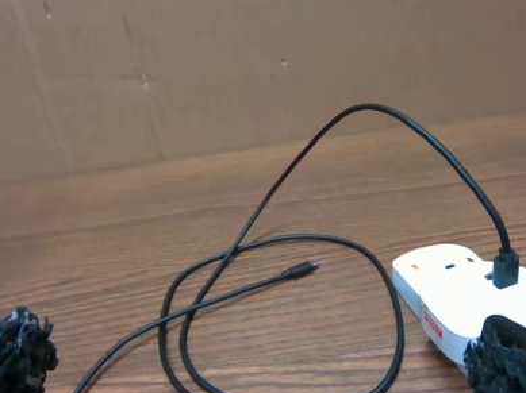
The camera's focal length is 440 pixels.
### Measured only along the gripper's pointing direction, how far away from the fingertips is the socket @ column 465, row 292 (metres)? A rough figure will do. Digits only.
0.14

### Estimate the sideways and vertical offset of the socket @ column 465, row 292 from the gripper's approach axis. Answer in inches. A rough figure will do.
5 to the right and 4 down

